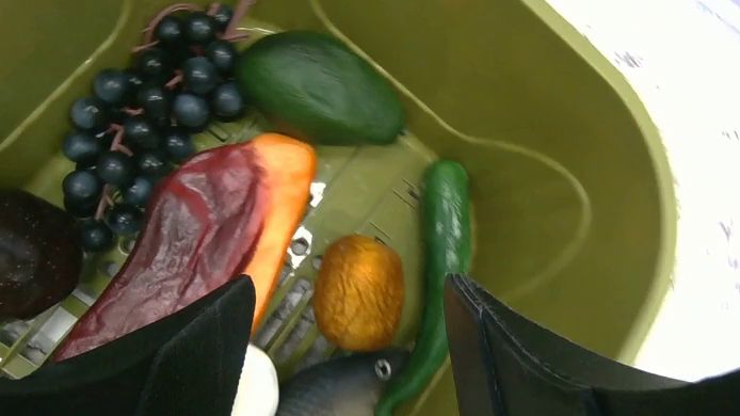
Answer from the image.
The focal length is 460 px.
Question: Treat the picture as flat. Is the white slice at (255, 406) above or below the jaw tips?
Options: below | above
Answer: below

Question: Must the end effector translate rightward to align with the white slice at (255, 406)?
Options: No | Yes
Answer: No

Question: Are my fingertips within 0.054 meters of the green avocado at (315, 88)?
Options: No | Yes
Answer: No

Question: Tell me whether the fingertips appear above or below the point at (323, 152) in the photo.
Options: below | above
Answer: below

